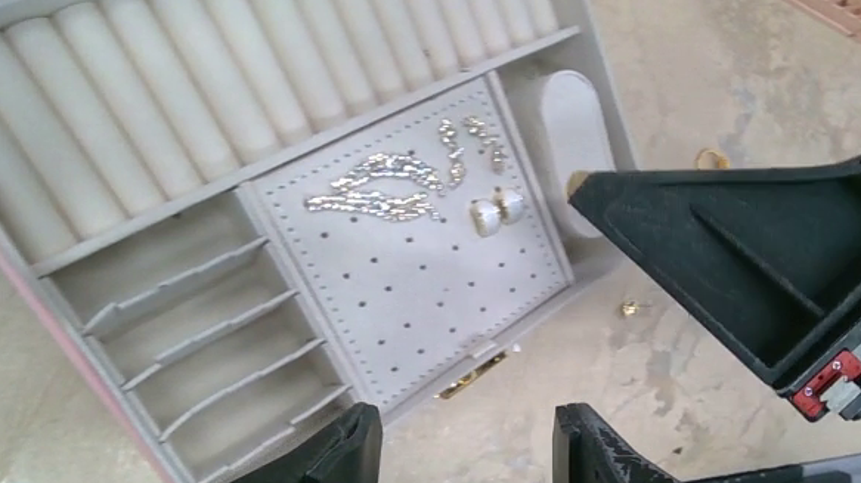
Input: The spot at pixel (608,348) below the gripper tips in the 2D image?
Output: No.
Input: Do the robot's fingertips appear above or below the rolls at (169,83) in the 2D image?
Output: Below.
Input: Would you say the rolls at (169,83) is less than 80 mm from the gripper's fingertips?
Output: No.
